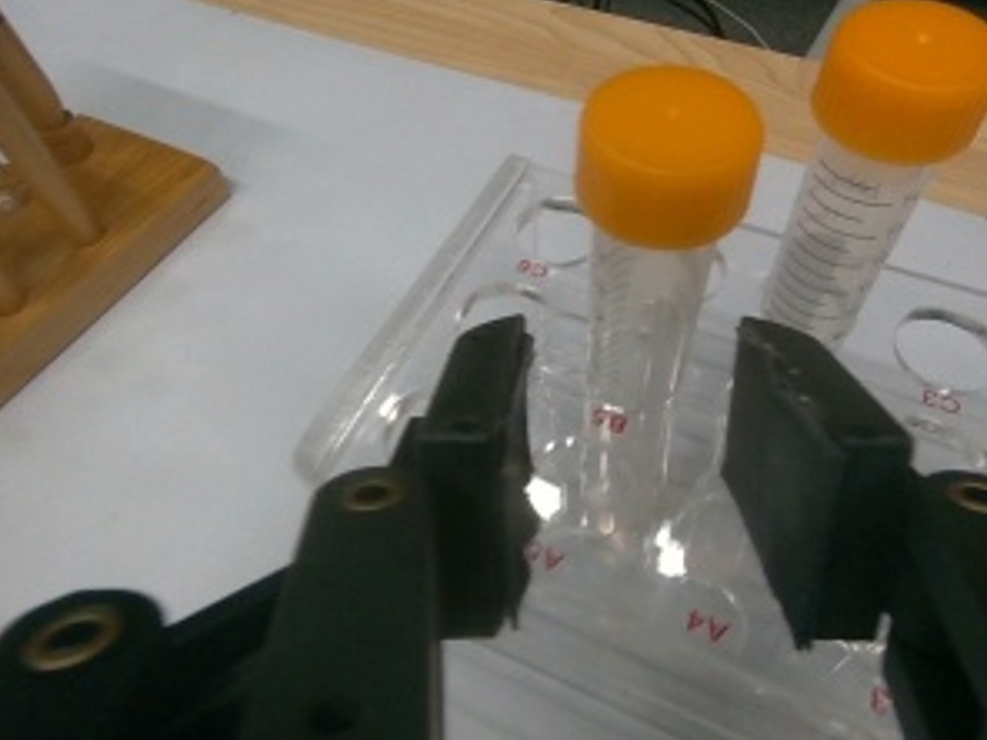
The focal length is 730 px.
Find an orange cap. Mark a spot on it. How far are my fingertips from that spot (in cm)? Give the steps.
Where the fingertips would meet: pixel (616, 381), depth ≈ 11.2 cm
Orange cap: pixel (915, 61), depth ≈ 8.6 cm
Ahead = object depth − fingertip depth = 8.6 − 11.2 = -2.6 cm
Right of the fingertips ≈ 3.4 cm
Down from the fingertips ≈ -4.0 cm
Total distance = √(ahead² + right² + down²) = √((-2.6)² + 3.4² + (-4.0)²) = 5.9 cm
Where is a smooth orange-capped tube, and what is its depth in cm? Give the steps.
Position in the image: (671, 121)
Opposite edges: (578, 158), (758, 158)
Apparent size = 758 − 578 = 180 px
Actual size ≈ 2.0 cm
Depth = focal length × actual size / apparent size = 730 × 2.0 / 180 = 8.1 cm
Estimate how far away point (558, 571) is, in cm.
10.3
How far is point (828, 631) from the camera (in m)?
0.07
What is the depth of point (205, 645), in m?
0.06
